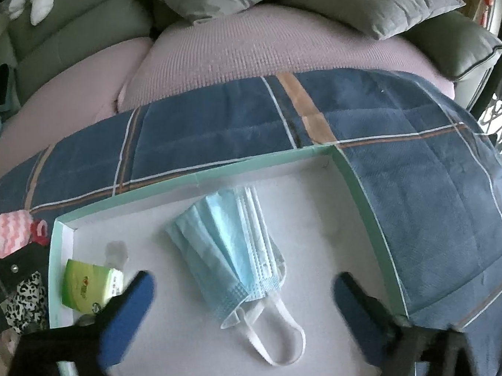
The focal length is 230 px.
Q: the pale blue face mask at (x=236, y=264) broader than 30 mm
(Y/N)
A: Y
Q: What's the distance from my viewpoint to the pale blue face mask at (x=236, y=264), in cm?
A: 14.3 cm
